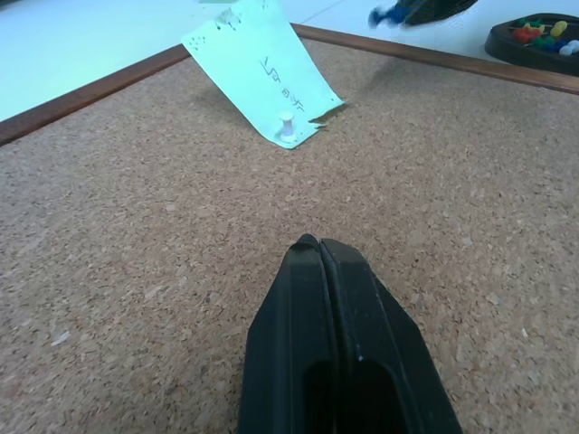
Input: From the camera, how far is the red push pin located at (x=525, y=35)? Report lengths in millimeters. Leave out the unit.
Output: 257
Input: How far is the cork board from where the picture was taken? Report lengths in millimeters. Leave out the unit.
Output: 122
